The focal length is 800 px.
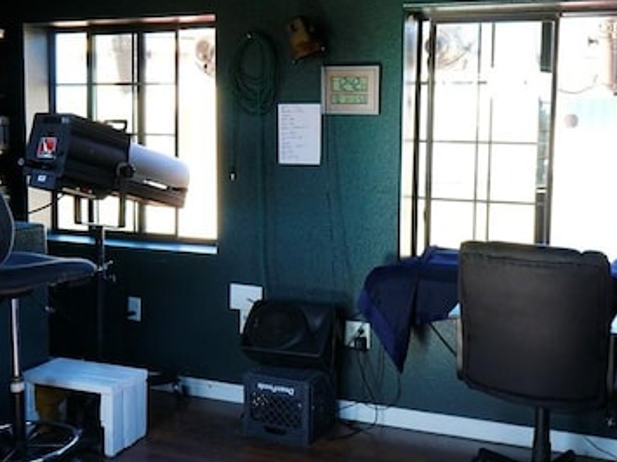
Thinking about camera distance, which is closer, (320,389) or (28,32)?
(320,389)

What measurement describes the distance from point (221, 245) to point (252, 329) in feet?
1.70

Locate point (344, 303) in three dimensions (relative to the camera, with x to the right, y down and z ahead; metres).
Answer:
(0.18, 0.34, 3.83)

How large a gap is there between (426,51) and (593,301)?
5.38 feet

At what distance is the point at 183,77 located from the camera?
4.21 m

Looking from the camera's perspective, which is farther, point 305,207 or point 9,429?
point 305,207

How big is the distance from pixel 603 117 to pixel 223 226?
6.18 ft

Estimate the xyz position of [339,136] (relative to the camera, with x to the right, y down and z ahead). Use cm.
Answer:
(15, -45, 374)

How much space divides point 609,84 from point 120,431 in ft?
8.49

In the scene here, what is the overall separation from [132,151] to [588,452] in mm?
2331

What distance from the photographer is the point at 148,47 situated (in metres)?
4.27

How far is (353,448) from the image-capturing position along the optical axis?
3.50 m

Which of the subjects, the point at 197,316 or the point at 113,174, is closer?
the point at 113,174

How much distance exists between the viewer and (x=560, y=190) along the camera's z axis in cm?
357

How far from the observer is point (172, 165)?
3618 millimetres

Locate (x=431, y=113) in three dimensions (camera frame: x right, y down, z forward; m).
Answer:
(0.58, -0.55, 3.73)

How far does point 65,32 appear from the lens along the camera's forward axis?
14.6ft

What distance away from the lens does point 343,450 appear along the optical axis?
137 inches

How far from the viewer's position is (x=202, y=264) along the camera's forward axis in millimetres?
4091

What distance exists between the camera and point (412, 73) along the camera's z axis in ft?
12.1

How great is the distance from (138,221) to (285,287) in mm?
982
